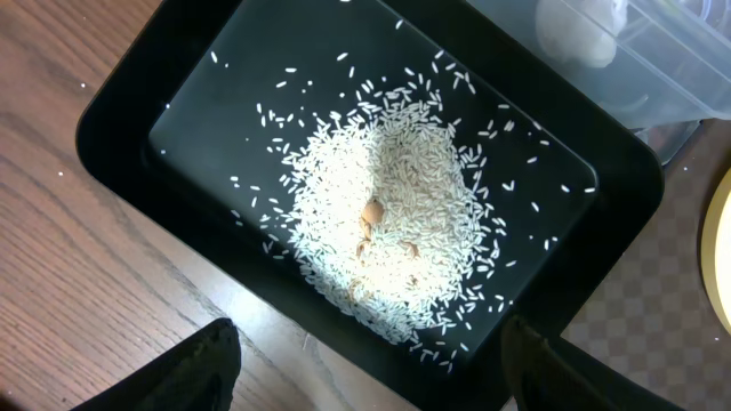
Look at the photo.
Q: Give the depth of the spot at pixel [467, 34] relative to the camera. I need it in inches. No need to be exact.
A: 8 inches
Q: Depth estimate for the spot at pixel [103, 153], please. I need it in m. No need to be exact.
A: 0.20 metres
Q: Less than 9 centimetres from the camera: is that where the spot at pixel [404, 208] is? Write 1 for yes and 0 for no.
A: 0
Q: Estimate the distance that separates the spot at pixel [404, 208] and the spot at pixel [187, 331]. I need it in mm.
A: 160 millimetres
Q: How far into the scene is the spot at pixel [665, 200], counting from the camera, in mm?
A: 235 millimetres
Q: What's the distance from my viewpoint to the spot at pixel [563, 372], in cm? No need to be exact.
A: 7 centimetres
